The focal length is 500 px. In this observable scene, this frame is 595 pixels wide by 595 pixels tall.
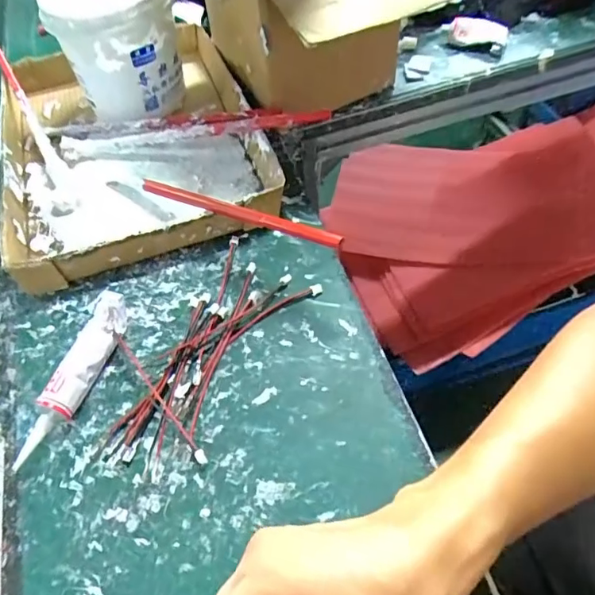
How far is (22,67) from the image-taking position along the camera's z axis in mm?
557

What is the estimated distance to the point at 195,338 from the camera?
1.208ft

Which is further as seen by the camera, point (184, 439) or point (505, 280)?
point (505, 280)

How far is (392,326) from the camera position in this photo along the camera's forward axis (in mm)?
901

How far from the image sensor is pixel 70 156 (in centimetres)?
48.7

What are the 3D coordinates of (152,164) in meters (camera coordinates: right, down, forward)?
(-0.142, -0.131, 0.482)

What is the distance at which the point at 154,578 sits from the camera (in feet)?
0.947

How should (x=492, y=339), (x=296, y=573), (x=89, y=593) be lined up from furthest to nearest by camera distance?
1. (x=492, y=339)
2. (x=89, y=593)
3. (x=296, y=573)

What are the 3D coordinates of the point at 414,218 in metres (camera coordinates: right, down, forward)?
(0.225, -0.153, 0.985)

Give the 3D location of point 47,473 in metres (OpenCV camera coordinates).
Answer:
(-0.166, 0.117, 0.323)

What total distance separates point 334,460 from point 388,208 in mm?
749

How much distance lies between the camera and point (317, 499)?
1.012 feet

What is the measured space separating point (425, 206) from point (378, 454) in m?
0.744

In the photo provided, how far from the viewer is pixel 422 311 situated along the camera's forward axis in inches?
35.02

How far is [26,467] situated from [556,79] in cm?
62.5

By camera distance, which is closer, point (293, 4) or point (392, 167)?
point (293, 4)

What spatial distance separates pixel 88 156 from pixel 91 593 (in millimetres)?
388

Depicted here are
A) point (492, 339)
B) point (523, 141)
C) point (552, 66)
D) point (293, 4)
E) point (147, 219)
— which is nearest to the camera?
point (293, 4)

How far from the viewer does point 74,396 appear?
33.2 cm

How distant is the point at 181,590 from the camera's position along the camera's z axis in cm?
28.4

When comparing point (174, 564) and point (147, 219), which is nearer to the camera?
point (174, 564)

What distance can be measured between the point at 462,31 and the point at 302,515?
507 millimetres

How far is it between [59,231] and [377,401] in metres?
0.314
